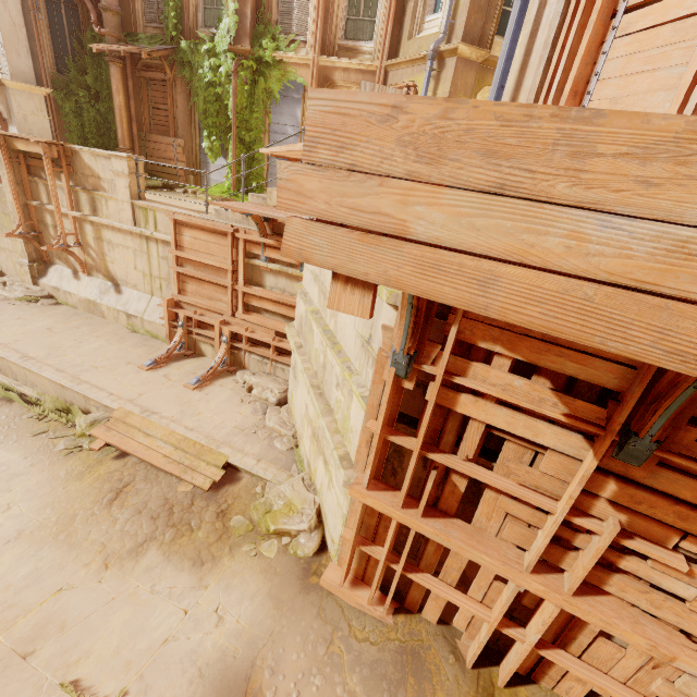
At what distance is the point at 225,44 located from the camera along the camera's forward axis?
1139cm

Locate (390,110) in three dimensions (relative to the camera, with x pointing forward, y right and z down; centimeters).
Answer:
(111, 13, -76)

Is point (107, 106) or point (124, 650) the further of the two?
point (107, 106)

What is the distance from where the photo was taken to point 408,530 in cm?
390

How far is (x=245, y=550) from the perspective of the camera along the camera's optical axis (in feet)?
16.6

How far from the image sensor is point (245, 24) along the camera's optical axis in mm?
11133

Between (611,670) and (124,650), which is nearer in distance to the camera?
(611,670)

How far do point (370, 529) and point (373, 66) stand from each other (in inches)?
502

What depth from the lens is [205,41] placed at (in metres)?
12.2

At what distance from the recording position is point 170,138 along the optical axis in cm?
1355

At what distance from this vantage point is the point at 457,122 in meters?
1.04

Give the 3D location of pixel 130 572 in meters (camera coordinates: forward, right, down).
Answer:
(4.68, -2.93, 3.01)

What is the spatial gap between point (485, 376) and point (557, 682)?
3.49 metres

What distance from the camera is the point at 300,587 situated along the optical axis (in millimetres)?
4496

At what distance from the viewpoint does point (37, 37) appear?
1211 centimetres

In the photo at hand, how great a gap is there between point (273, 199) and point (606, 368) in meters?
7.13

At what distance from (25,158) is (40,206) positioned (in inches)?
50.4

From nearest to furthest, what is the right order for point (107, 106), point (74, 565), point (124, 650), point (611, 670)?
point (611, 670)
point (124, 650)
point (74, 565)
point (107, 106)

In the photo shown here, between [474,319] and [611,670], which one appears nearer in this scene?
[474,319]

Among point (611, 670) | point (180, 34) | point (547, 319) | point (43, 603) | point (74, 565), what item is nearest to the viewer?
point (547, 319)

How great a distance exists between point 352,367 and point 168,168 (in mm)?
14381

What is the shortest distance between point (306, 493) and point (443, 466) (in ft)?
9.88

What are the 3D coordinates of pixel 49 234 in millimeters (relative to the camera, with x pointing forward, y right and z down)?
(10750, -9221, -3511)
